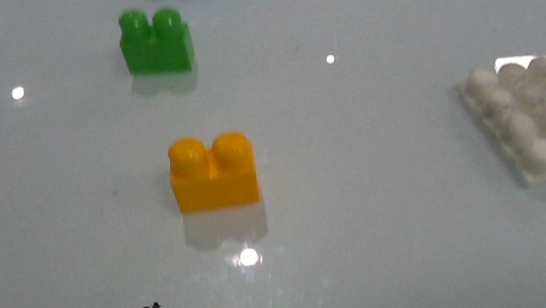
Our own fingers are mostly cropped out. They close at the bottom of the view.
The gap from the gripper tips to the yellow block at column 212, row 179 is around two hundred sixty-two millimetres.
